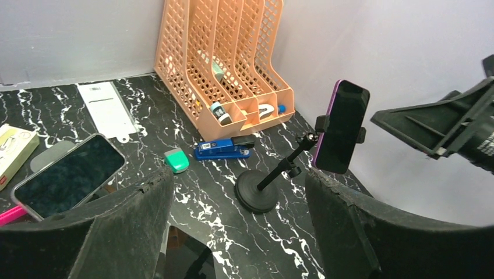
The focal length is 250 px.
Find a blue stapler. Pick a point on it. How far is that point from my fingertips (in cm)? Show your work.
Where the fingertips would meet: at (238, 171), depth ≈ 14.9 cm
Blue stapler: at (230, 148), depth ≈ 62.9 cm
Forward = object depth − fingertip depth = 62.9 − 14.9 = 48.0 cm
Right of the fingertips ≈ -2.6 cm
Down from the fingertips ≈ -0.1 cm
Distance = √(forward² + right² + down²) = √(48.0² + (-2.6)² + (-0.1)²) = 48.1 cm
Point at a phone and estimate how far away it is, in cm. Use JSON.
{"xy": [60, 187], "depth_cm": 36.6}
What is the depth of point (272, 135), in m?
0.771
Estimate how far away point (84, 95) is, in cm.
59.4
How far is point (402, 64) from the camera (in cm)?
66.0
